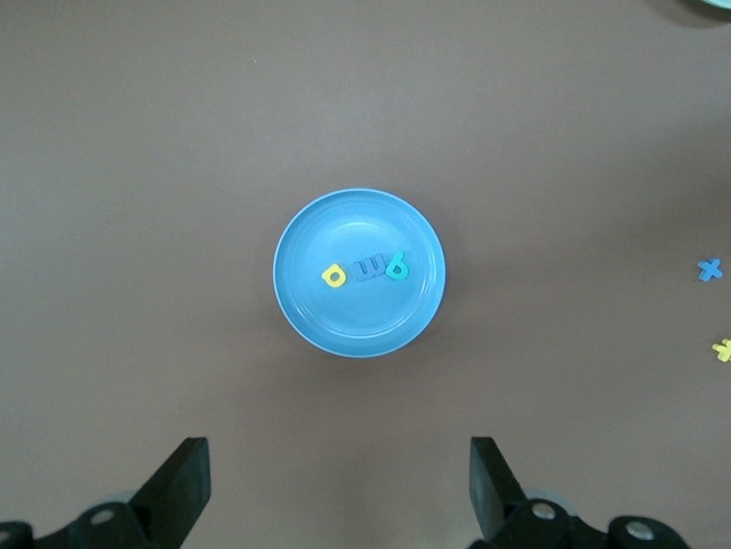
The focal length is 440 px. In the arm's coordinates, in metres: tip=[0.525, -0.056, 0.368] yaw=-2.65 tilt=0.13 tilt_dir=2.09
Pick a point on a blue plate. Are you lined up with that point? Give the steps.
Blue plate: pixel (359, 257)
Spot straight below the gripper: (358, 265)
Gap right in the image ~ 0.000 m
Gap up in the image ~ 0.009 m
Image right, in the arm's axes = (cos(yaw), sin(yaw)) = (cos(-2.65), sin(-2.65)) = (-0.882, -0.472)
Image up, in the arm's axes = (-sin(yaw), cos(yaw)) = (0.472, -0.882)
Move = gap right * image right + gap up * image up = 0.000 * (-0.882, -0.472) + 0.009 * (0.472, -0.882) = (0.004, -0.008) m
Target = tip + move = (0.525, -0.056) + (0.004, -0.008) = (0.529, -0.064) m
Length of the move = sqrt(0.004**2 + (-0.008)**2) = 0.009 m
Lined up (within 0.02 m)? 0.009 < 0.02, so yes
